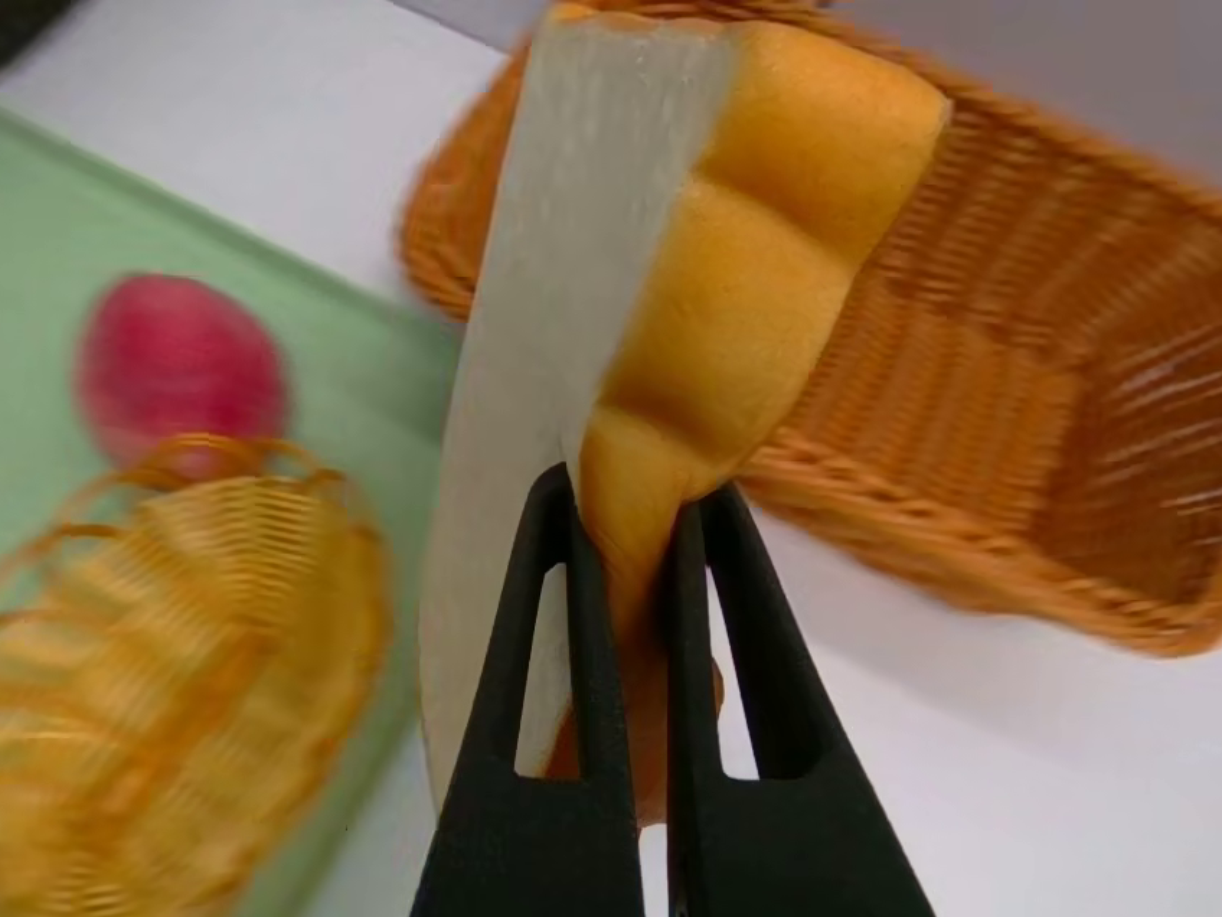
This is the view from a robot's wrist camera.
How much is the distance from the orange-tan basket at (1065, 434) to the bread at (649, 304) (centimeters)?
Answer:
36.4
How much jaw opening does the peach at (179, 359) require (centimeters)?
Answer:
6.4
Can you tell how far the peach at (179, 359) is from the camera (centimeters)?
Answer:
29.8
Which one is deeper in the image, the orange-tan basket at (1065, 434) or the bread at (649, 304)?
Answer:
orange-tan basket
